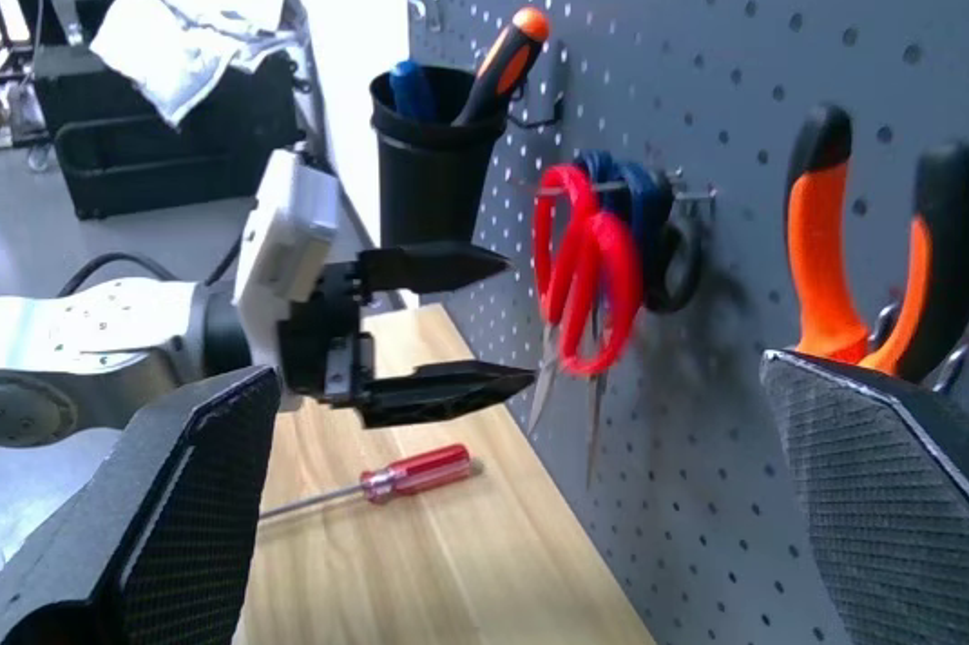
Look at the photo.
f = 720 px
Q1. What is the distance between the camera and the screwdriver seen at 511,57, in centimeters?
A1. Depth: 38.7 cm.

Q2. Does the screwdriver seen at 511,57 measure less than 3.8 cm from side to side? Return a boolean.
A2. true

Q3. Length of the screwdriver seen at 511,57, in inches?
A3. Approximately 2.7 in.

